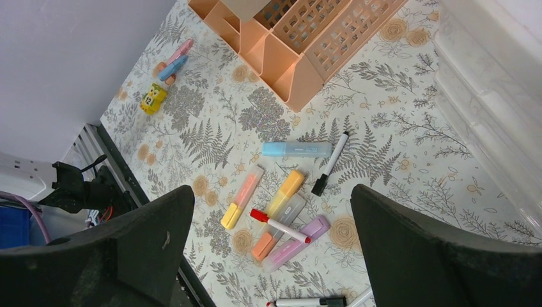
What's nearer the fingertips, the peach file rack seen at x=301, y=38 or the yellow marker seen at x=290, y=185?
the yellow marker
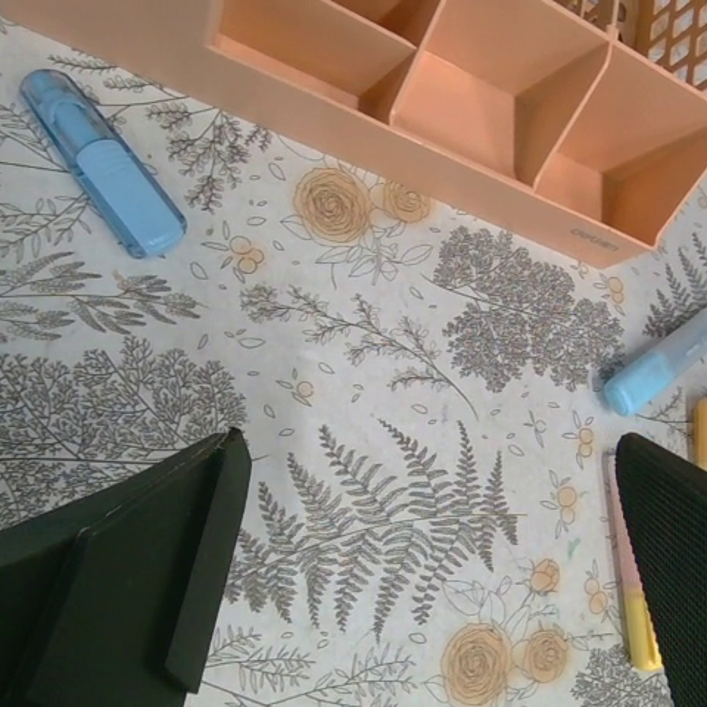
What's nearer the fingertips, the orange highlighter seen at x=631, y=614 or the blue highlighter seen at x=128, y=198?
the blue highlighter
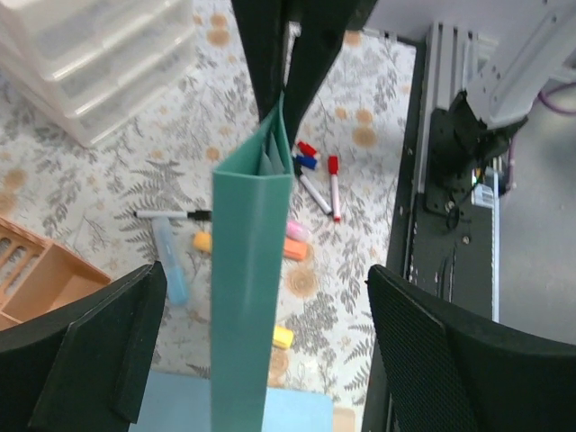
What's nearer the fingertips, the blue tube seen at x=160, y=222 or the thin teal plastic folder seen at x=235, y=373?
the thin teal plastic folder
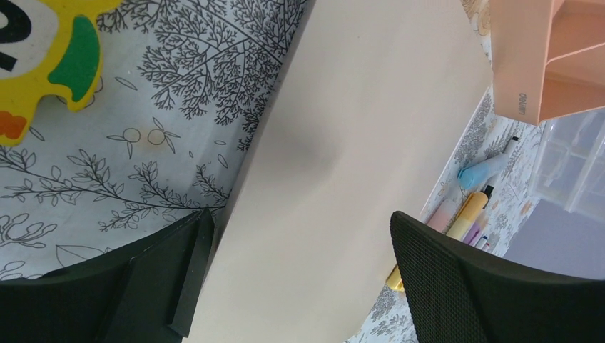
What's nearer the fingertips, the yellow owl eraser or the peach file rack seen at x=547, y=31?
the yellow owl eraser
